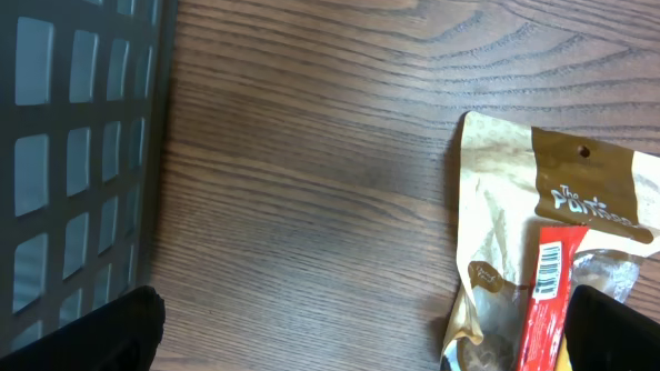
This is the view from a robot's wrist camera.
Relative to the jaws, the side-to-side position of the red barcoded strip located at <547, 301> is 5 centimetres to the right.
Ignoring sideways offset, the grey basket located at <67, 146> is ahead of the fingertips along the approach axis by 5 centimetres.
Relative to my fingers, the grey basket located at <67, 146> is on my left.
